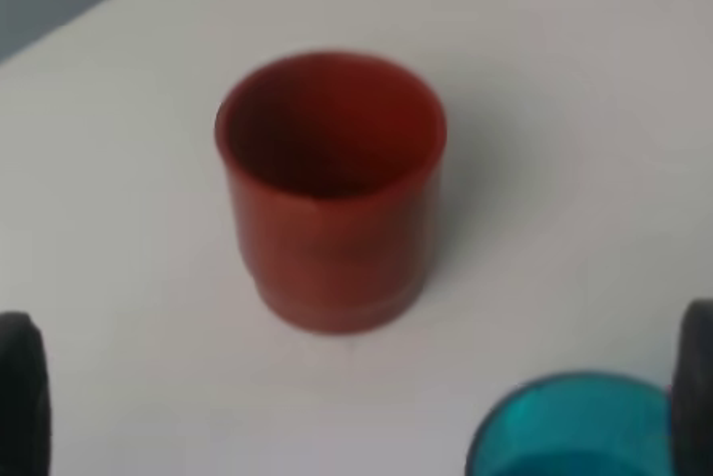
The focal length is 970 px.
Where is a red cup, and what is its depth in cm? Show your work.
Location: (329, 135)
Endpoints: (330, 53), (330, 330)
Apparent span = 330 - 53 = 277 px
Physical span ≈ 10.7 cm
Depth = focal length · physical span / apparent span = 970 · 10.7 / 277 = 37.5 cm
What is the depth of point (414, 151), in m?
0.377
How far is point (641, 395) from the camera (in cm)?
26.9
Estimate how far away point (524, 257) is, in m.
0.409
